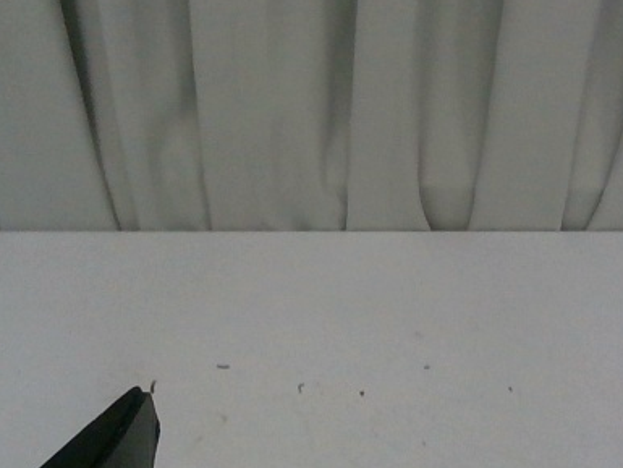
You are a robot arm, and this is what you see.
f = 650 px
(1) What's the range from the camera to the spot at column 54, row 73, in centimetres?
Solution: That's 57.0 centimetres.
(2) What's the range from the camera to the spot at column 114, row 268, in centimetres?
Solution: That's 64.0 centimetres.
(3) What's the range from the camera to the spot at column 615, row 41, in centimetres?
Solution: That's 54.9 centimetres.
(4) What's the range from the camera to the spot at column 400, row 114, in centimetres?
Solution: That's 57.7 centimetres.
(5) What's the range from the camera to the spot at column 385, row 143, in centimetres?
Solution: That's 59.3 centimetres.
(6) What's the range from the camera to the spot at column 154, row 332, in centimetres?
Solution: That's 53.7 centimetres.
